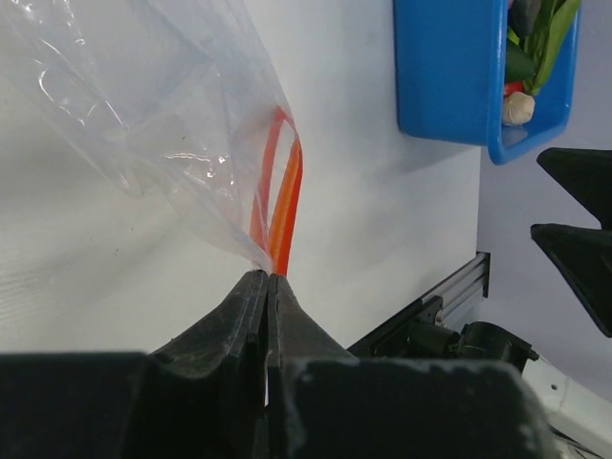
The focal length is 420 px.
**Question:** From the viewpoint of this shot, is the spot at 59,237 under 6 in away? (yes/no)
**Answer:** No.

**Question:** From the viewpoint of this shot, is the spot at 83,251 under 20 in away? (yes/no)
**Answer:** Yes.

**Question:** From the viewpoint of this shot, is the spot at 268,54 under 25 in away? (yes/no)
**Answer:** Yes.

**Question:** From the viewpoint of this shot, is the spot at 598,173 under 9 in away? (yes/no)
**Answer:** No.

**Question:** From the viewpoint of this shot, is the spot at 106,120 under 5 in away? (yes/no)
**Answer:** No.

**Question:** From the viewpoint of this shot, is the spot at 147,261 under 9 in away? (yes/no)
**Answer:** No.

